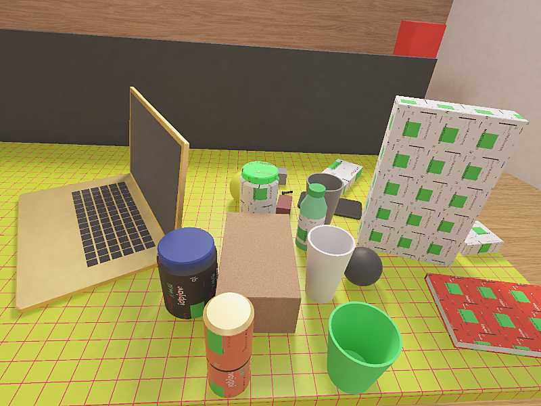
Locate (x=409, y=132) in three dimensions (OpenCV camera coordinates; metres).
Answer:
(0.218, -0.110, 0.482)

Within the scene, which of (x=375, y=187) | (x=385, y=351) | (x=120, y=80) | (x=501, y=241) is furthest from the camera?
(x=120, y=80)

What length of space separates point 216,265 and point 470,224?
43.6 cm

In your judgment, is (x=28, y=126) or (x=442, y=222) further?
(x=28, y=126)

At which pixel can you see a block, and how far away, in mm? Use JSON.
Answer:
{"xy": [284, 204], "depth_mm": 680}

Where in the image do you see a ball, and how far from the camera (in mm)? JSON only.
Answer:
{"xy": [364, 267], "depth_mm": 497}

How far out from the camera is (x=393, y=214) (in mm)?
563

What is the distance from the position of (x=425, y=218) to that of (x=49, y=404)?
23.64 inches

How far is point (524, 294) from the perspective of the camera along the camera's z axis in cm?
52.7

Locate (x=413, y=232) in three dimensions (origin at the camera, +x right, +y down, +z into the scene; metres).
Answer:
(0.265, 0.055, 0.571)

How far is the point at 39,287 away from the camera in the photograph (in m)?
0.472

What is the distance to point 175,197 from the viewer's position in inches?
19.97

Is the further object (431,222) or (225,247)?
(431,222)

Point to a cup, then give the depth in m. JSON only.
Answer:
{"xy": [324, 264], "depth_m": 0.442}

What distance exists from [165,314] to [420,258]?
1.551 ft

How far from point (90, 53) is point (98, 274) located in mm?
622

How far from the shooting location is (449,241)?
56.2 cm

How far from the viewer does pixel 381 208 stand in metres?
0.563

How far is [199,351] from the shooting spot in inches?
16.47

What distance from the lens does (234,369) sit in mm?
336
